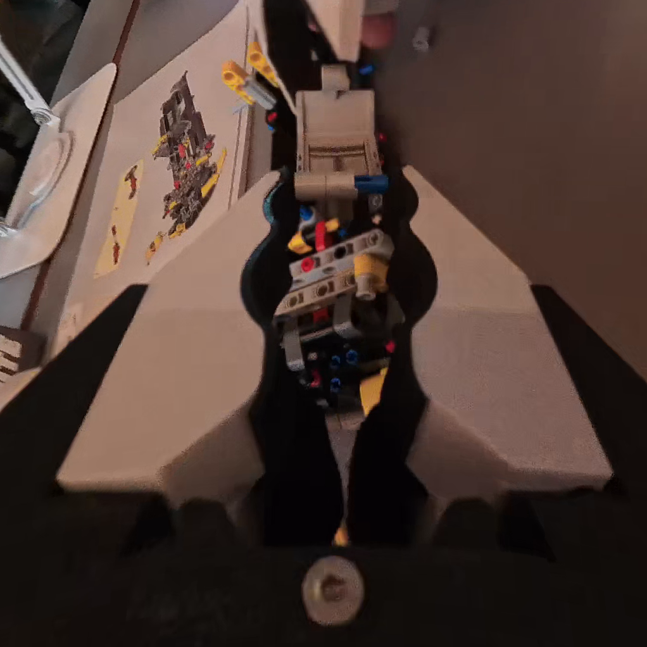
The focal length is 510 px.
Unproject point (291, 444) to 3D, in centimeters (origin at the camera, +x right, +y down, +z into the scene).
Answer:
(-1.1, 4.1, 19.8)

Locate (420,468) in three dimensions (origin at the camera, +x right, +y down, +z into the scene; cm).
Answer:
(1.4, 1.9, 7.7)

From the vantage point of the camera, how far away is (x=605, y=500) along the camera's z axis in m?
0.065

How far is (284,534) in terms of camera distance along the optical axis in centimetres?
19.1

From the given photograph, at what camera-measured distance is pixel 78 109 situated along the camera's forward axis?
1.725ft

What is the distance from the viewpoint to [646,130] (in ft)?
0.507

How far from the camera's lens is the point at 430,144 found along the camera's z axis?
21.2 centimetres

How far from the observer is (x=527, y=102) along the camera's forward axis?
185 mm

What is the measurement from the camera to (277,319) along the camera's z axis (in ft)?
0.726

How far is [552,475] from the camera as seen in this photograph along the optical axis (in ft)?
0.221

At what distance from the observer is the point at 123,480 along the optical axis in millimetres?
69

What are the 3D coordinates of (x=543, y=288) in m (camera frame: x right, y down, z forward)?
(0.041, -0.007, 0.093)
